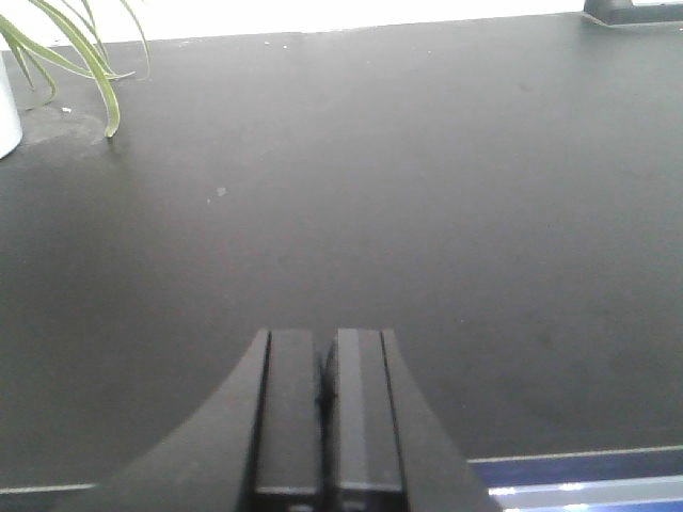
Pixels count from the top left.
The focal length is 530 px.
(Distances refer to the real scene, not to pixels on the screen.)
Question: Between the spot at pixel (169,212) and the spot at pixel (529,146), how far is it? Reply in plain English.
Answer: Straight-line distance, the spot at pixel (529,146) to the spot at pixel (169,212): 0.318 meters.

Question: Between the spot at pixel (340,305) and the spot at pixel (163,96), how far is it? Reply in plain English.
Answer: Straight-line distance, the spot at pixel (163,96) to the spot at pixel (340,305): 0.434 meters.

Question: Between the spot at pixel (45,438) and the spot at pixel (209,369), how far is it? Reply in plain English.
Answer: Straight-line distance, the spot at pixel (209,369) to the spot at pixel (45,438): 0.082 meters.

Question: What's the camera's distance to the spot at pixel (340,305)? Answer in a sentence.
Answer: The depth at the spot at pixel (340,305) is 0.321 meters.

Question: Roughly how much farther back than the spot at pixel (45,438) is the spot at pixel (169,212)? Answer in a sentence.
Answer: Compared with the spot at pixel (45,438), the spot at pixel (169,212) is farther from the lens by 0.169 meters.

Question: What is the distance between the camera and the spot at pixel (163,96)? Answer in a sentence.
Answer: Relative to the camera, the spot at pixel (163,96) sits at a depth of 0.640 meters.

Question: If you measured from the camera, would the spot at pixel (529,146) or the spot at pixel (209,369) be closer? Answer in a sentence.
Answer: Checking the spot at pixel (529,146) against the spot at pixel (209,369), the one with less depth is the spot at pixel (209,369).

